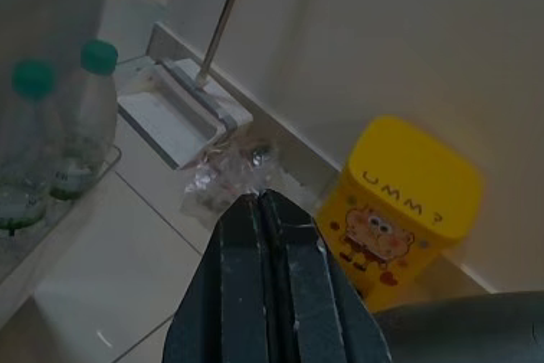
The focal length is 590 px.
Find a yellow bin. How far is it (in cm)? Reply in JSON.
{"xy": [406, 199], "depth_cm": 84.6}
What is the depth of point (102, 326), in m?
0.830
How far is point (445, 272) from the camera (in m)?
0.953
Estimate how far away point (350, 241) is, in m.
0.902
